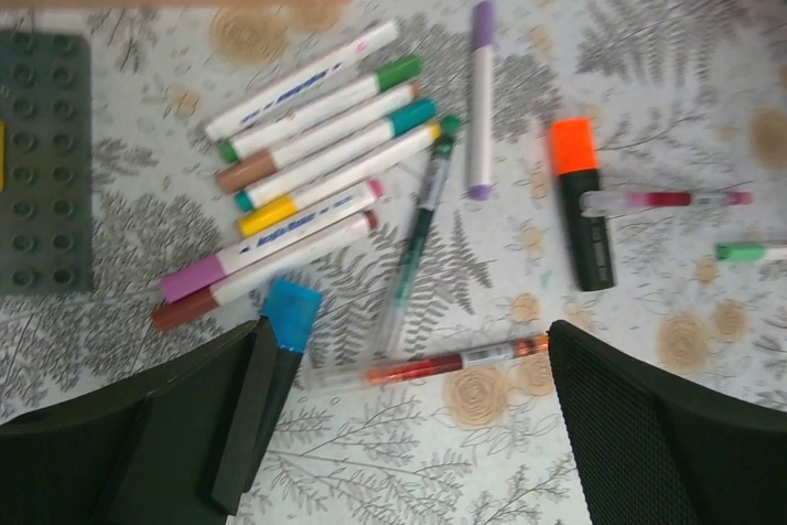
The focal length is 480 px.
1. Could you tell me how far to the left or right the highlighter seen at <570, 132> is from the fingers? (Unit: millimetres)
96 right
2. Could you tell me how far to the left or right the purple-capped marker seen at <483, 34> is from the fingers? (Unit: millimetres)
43 right
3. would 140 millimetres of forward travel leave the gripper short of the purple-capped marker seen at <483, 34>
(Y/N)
Y
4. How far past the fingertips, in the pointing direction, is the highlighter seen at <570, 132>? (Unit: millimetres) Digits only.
164
